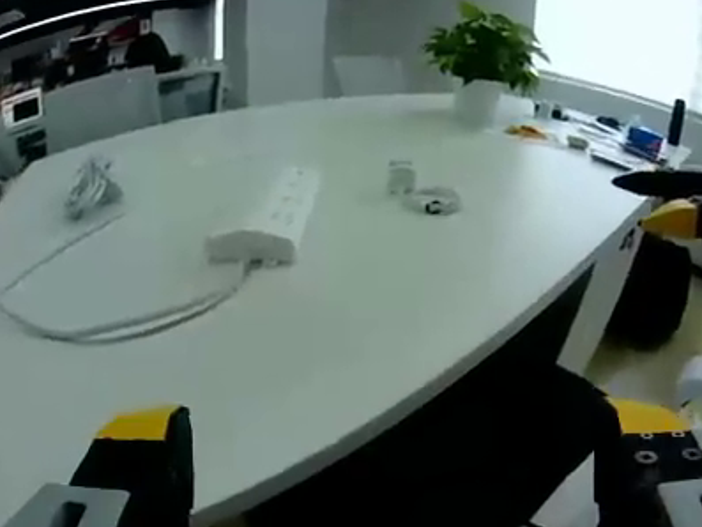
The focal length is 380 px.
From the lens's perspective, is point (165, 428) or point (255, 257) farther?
point (255, 257)

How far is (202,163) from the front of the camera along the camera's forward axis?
0.63 m

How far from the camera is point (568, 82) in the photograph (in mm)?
1803

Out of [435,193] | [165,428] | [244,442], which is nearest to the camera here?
[165,428]

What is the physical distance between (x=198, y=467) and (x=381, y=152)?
0.60 metres

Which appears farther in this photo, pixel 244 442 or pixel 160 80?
pixel 160 80

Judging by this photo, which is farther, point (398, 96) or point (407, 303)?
point (398, 96)

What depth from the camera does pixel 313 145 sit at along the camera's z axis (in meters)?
0.72

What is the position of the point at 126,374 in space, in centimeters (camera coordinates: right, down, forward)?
(-16.0, 8.1, 22.3)

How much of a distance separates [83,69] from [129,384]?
5.34 metres

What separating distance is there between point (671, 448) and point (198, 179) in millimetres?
618

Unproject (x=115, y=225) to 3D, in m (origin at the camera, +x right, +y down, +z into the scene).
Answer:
(-0.310, -0.043, 0.420)

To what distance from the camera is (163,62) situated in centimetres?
194.9

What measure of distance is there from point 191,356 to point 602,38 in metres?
2.54

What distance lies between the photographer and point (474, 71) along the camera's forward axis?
90.9 centimetres

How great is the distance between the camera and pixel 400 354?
0.816 feet

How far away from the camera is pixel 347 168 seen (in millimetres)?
586

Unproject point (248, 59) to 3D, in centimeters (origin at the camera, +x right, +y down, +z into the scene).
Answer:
(-86.9, -162.7, 263.1)

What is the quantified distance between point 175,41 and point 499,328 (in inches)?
228.68

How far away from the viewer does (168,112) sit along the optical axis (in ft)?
6.00

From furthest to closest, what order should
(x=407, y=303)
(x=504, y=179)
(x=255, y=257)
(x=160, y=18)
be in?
(x=160, y=18)
(x=504, y=179)
(x=255, y=257)
(x=407, y=303)

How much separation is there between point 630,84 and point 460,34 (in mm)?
1535

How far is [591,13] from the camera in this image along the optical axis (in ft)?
5.12
